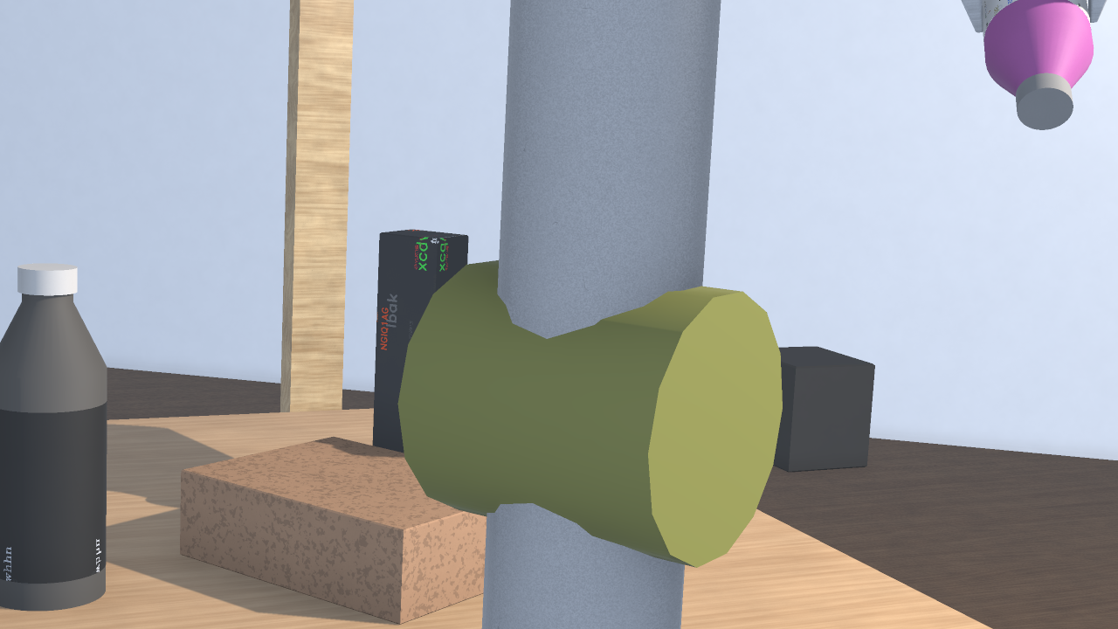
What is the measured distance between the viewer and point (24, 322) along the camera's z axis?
821mm

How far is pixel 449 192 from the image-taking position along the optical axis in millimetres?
4572

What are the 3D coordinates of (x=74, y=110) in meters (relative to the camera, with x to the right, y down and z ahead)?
(-1.457, -0.613, 4.777)

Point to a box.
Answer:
(334, 528)

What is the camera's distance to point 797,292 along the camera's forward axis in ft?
14.455

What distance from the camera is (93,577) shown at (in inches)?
33.32

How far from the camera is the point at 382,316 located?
1015 mm

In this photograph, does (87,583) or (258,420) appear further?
(258,420)

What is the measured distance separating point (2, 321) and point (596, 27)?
15.526 ft

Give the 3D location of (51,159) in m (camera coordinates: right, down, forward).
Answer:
(-1.540, -0.470, 4.814)

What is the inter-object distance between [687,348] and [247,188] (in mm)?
4301

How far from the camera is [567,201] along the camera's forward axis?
0.534 metres

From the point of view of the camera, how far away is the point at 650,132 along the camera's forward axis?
529 millimetres

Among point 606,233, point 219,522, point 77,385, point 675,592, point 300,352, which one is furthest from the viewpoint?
point 300,352

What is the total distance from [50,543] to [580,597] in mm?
387

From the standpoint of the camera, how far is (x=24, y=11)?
15.639 ft

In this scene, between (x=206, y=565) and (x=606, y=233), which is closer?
(x=606, y=233)

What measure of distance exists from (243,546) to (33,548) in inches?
4.79
